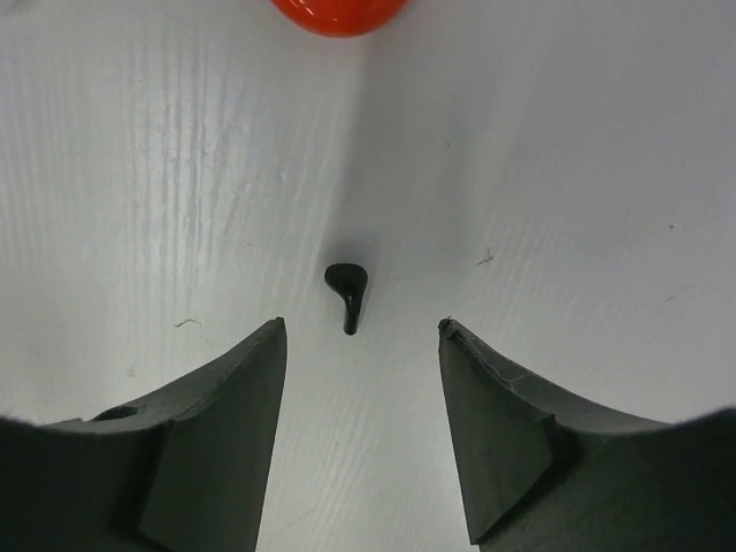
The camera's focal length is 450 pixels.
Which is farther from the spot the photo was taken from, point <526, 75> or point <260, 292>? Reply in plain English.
Point <260, 292> is the more distant one.
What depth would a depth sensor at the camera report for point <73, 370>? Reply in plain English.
About 19.5 cm.
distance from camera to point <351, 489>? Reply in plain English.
That's 23.3 cm.
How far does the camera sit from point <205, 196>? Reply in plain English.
I'd say 16.2 cm.
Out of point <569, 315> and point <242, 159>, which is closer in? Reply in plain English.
The nearer one is point <242, 159>.
